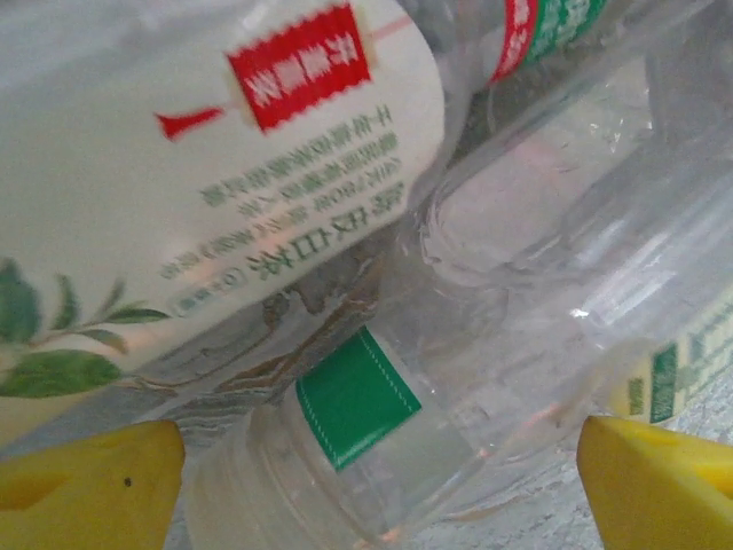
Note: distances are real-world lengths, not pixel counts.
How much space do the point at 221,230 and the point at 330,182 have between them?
0.68 inches

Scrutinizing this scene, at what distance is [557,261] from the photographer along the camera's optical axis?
13.6 cm

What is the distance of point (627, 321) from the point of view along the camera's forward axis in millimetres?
141

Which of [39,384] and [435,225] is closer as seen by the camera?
[39,384]

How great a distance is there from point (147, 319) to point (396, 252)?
7.6 centimetres

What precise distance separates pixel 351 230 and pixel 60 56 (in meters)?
0.046

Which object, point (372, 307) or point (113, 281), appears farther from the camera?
point (372, 307)

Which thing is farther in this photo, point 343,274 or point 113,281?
point 343,274

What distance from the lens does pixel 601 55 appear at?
0.131 m

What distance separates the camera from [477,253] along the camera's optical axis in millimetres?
131

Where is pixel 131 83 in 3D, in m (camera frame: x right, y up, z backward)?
(-0.031, 0.025, -0.057)

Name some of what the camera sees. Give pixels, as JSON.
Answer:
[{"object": "clear green-labelled bottle", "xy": [458, 379]}]

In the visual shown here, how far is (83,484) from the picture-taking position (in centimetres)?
6.6

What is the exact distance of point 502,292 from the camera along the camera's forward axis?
0.439 feet

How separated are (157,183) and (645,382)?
0.152m

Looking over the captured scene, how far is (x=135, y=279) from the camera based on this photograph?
6.2 centimetres

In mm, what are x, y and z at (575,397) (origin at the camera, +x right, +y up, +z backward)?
(64, -38, -141)

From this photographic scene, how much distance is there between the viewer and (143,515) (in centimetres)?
7.9
